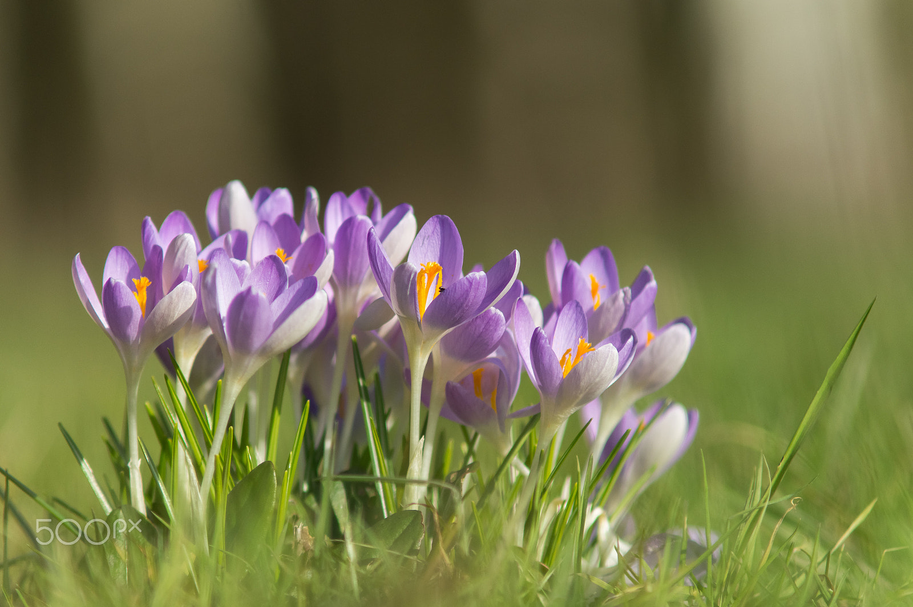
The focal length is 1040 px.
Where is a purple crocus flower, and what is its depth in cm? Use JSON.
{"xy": [436, 294], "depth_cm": 36.6}
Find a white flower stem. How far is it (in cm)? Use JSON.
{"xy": [134, 442], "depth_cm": 36.9}
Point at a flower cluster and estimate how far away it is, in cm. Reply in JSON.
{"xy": [392, 327], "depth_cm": 40.9}
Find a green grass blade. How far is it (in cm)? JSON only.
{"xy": [817, 403], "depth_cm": 38.0}
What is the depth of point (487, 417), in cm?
38.5
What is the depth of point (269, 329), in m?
0.350
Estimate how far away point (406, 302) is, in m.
0.352
